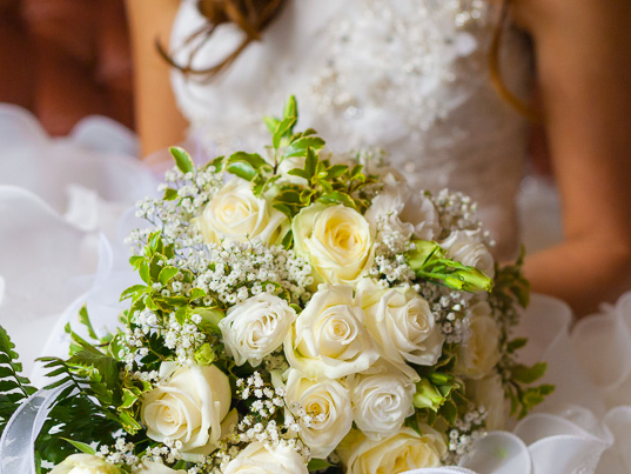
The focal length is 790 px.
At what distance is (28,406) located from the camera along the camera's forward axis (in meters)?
0.58

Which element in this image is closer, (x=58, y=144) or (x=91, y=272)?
(x=91, y=272)

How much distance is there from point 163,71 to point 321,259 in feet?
3.18

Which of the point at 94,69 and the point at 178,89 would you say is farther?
the point at 94,69

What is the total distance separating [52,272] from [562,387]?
1.91 feet

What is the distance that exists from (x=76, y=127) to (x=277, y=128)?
113cm

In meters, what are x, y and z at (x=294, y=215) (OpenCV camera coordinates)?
(-0.02, -0.02, 0.66)

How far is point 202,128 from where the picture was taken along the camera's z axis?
4.46ft

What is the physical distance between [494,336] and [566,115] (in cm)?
62

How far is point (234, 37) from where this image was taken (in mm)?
1240

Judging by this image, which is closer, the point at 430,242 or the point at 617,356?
the point at 430,242

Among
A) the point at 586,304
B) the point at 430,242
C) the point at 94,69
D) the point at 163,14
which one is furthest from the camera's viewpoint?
the point at 94,69

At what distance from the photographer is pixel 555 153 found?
1249 mm

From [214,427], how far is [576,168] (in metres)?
0.83

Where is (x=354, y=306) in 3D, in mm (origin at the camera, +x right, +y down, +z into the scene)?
(30, 54, 608)

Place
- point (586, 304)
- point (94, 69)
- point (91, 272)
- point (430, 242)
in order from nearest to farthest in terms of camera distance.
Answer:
1. point (430, 242)
2. point (91, 272)
3. point (586, 304)
4. point (94, 69)

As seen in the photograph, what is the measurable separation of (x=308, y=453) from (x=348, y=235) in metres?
0.17

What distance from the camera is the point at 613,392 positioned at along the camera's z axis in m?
0.92

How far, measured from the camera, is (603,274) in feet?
3.84

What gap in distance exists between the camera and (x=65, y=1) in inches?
68.7

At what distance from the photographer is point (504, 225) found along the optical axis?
4.24 feet

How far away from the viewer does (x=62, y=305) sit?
82 cm

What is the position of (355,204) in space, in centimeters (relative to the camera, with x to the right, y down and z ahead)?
(3, -3, 66)
